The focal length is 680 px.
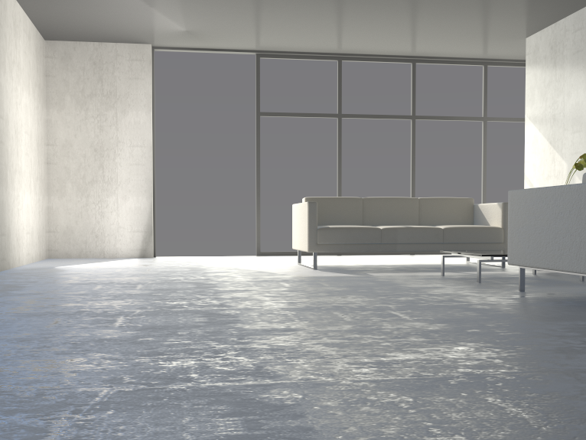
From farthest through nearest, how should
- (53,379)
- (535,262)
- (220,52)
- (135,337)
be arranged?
(220,52), (535,262), (135,337), (53,379)

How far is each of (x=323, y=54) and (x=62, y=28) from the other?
10.1 ft

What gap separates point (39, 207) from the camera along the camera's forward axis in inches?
288

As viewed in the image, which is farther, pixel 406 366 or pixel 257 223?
pixel 257 223

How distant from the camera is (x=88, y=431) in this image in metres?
1.29

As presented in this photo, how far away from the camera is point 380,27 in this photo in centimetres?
738

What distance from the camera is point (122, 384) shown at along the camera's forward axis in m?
1.67

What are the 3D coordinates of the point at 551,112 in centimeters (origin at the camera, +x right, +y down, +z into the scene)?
(274, -113, 731)

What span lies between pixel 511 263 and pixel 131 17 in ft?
15.7

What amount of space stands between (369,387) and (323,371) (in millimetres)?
206

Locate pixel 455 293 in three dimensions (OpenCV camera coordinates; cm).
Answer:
(93, 42, 389)

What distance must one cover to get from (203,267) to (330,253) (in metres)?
2.64

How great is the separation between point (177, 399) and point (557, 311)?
2159mm

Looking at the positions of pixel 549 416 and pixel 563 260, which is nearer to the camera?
pixel 549 416

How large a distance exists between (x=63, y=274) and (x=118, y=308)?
240cm

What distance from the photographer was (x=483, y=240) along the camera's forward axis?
613 centimetres

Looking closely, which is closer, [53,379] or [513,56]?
[53,379]

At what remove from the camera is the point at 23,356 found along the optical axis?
2.01 meters

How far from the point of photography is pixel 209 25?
286 inches

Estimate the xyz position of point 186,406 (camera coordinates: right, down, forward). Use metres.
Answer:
(-0.23, 0.41, 1.47)

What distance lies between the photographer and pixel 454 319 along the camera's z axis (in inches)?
112

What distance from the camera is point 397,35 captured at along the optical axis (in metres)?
7.71

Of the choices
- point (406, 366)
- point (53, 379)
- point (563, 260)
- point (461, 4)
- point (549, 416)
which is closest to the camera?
point (549, 416)
